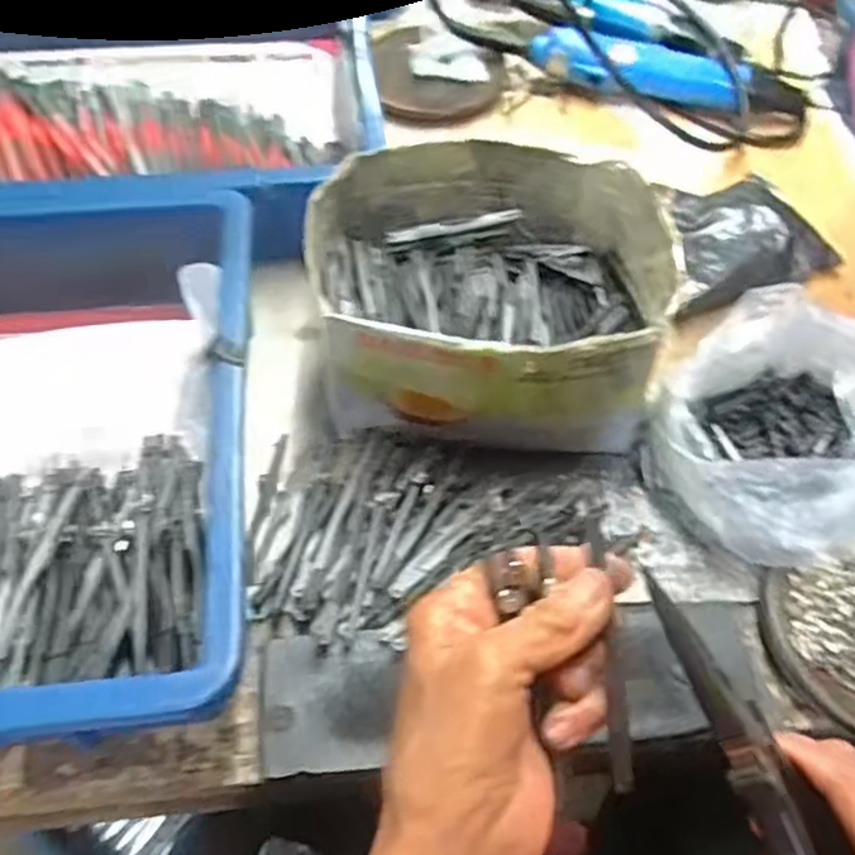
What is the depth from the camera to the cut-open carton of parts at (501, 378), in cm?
42.6
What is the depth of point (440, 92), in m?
0.617
